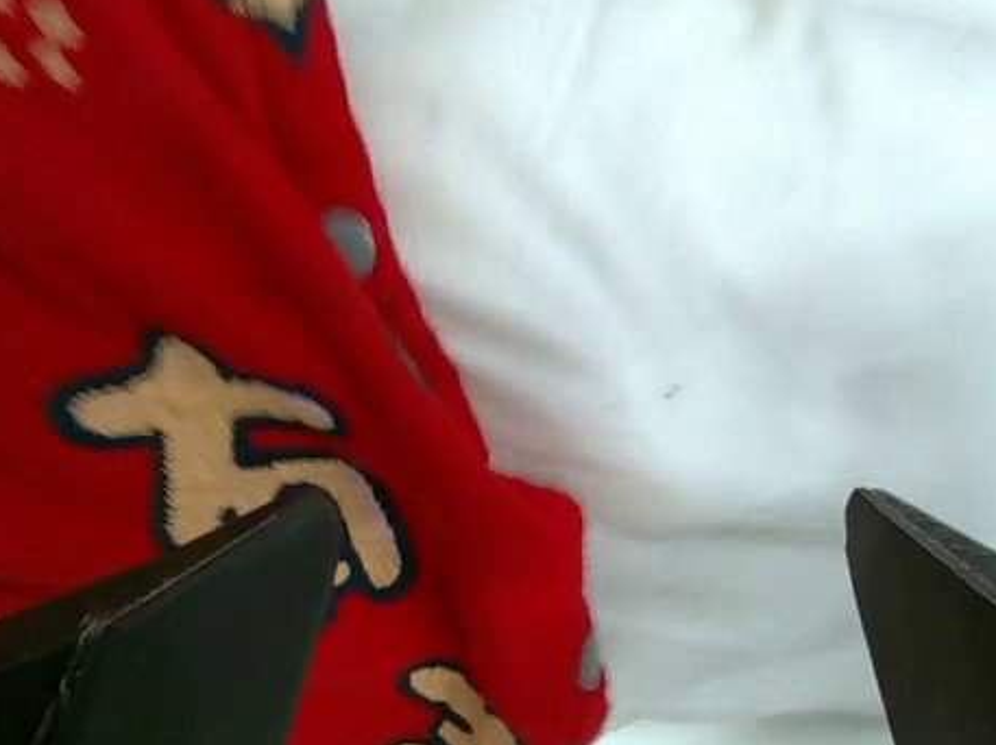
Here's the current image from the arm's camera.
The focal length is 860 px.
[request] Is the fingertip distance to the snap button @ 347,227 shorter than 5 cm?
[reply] nope
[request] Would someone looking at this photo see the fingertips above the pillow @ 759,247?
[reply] nope
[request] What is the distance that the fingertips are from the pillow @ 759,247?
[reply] approximately 11.6 cm
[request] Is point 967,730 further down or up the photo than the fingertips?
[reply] down
